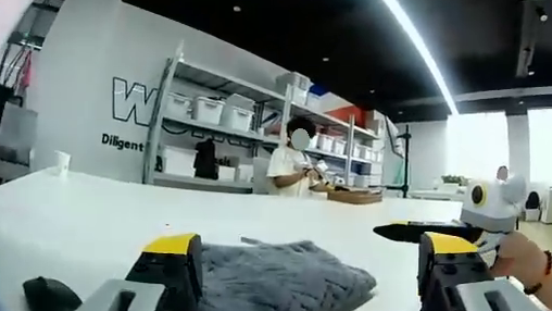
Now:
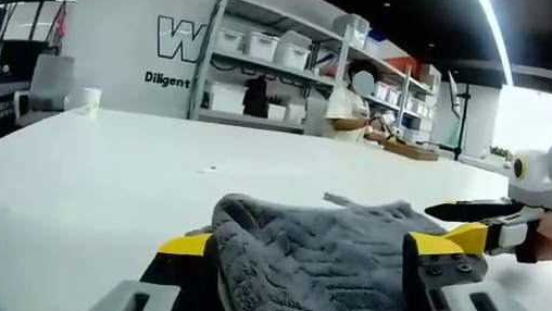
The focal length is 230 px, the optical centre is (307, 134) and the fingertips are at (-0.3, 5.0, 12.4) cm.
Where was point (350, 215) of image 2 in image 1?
[255, 249]
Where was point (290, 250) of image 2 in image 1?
[211, 268]
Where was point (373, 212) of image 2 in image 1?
[277, 248]
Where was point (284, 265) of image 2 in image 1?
[208, 277]
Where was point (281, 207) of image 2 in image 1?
[210, 244]
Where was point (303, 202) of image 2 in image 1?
[226, 242]
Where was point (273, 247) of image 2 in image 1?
[204, 265]
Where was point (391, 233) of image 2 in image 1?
[288, 261]
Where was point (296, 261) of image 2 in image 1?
[214, 275]
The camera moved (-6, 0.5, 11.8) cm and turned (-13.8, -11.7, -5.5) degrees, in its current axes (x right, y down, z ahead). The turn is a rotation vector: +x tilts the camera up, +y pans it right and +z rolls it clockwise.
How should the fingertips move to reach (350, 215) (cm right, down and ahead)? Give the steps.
In image 1: (255, 249)
Lens distortion: too large to triangulate
Depth by eye ≈ 20.9 cm
Right of the camera ≈ 4.2 cm
Down from the camera ≈ 7.8 cm
From the fingertips = (right, down, depth) - fingertips = (4.2, 7.8, 20.9) - (-0.3, 5.0, 12.4) = (4.5, 2.8, 8.5) cm
If I closed now, would that point be between the fingertips? no
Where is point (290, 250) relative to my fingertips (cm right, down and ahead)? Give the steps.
In image 1: (211, 268)
Lens distortion: too large to triangulate
Depth by eye ≈ 15.2 cm
Right of the camera ≈ -1.2 cm
Down from the camera ≈ 8.4 cm
From the fingertips = (right, down, depth) - fingertips = (-1.2, 8.4, 15.2) - (-0.3, 5.0, 12.4) = (-0.9, 3.4, 2.8) cm
If I closed now, would that point be between the fingertips? no
